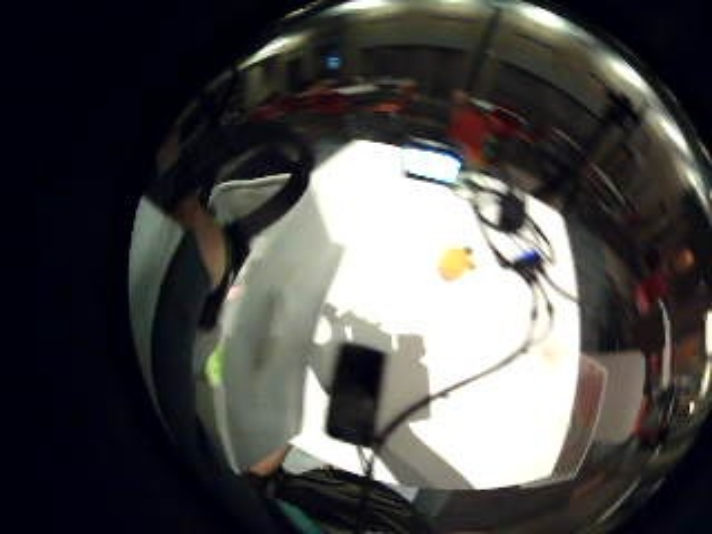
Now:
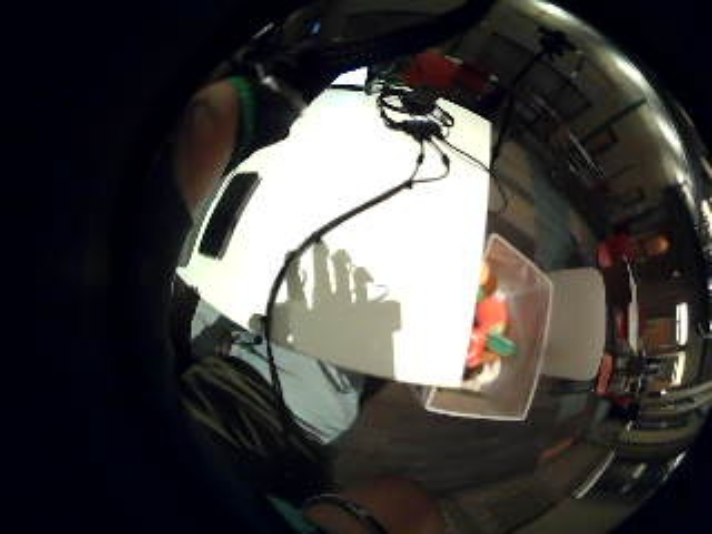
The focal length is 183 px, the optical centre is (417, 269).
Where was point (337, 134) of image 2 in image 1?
[455, 289]
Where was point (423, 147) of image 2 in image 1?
[535, 297]
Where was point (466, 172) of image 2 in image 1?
[563, 311]
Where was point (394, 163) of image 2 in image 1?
[519, 330]
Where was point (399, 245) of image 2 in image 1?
[527, 414]
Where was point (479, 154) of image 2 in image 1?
[569, 279]
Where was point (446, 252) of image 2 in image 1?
[553, 404]
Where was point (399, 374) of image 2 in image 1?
[517, 483]
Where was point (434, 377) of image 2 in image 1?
[535, 477]
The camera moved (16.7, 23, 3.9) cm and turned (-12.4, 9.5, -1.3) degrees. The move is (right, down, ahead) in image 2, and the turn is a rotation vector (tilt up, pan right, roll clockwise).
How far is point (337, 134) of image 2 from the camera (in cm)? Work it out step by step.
In image 1: (455, 289)
Lens distortion: too large to triangulate
Depth ≈ 26.6 cm
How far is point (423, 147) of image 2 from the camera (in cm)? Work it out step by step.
In image 1: (535, 297)
Lens distortion: too large to triangulate
Depth ≈ 31.0 cm
